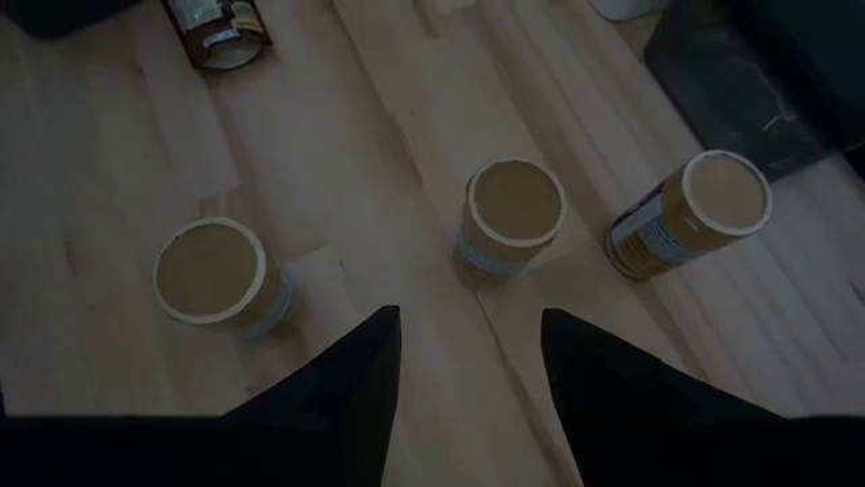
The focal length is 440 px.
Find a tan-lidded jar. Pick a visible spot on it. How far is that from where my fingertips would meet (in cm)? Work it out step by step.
Where the fingertips would meet: pixel (478, 320), depth ~ 10.9 cm
Tan-lidded jar: pixel (707, 209), depth ~ 26.3 cm
Forward = object depth - fingertip depth = 26.3 - 10.9 = 15.4 cm
Right of the fingertips ~ 15.3 cm
Down from the fingertips ~ -4.0 cm
Distance = sqrt(forward**2 + right**2 + down**2) = sqrt(15.4**2 + 15.3**2 + (-4.0)**2) = 22.1 cm
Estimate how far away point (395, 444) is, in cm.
31.0
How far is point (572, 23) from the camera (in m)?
0.445
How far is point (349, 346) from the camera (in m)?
0.080
